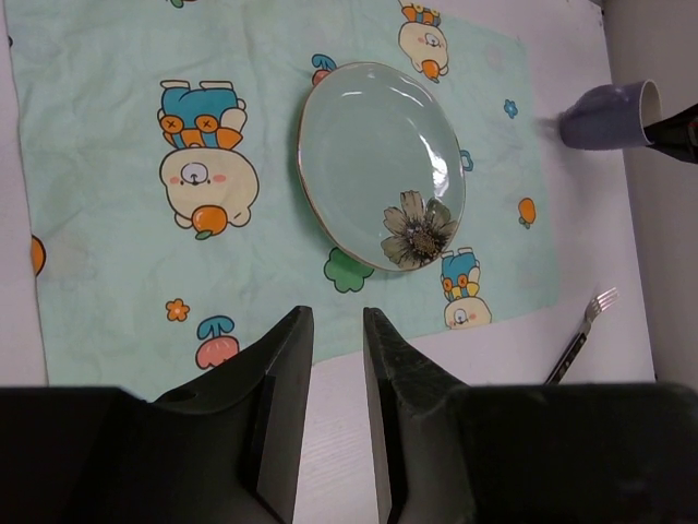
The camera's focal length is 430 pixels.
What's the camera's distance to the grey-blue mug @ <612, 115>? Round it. It's 54 centimeters away.
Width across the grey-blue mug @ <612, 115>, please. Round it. The grey-blue mug @ <612, 115>: about 8 centimeters.
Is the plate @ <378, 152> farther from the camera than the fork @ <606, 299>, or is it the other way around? The fork lies farther out.
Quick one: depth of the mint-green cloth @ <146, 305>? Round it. Around 29 centimeters.
